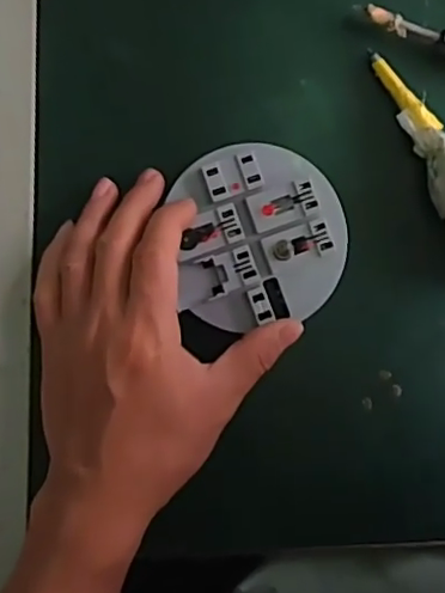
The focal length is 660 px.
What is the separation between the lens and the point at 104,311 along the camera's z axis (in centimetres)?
33.1

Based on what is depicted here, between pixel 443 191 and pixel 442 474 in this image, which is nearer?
pixel 443 191

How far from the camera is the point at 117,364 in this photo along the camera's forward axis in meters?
0.322

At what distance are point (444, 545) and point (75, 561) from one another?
0.735 feet

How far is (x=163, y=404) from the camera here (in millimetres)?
327

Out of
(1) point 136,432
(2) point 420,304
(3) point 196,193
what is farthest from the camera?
(2) point 420,304

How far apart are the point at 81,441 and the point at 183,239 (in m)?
0.114

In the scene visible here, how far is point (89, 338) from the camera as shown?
0.335 metres

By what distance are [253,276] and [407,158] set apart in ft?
0.390

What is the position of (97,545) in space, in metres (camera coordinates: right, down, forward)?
(-0.058, 0.116, 0.327)

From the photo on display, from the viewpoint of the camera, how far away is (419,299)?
1.299 feet

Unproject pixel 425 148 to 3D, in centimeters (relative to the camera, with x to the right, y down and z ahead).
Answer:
(11.6, -8.4, 36.9)

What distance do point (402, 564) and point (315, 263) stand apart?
0.638 feet

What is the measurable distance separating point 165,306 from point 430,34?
0.216 meters

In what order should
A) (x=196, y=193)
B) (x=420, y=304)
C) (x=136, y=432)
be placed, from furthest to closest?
1. (x=420, y=304)
2. (x=196, y=193)
3. (x=136, y=432)

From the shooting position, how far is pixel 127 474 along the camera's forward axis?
12.84 inches

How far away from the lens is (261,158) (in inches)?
14.00

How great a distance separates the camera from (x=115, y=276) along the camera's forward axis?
1.099 feet

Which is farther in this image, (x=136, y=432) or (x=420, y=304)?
(x=420, y=304)

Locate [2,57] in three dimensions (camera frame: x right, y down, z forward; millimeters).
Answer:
(-122, -133, 365)

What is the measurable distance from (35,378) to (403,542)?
0.245 meters

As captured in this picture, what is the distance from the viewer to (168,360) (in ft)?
1.063

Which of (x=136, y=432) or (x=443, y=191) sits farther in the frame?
(x=443, y=191)
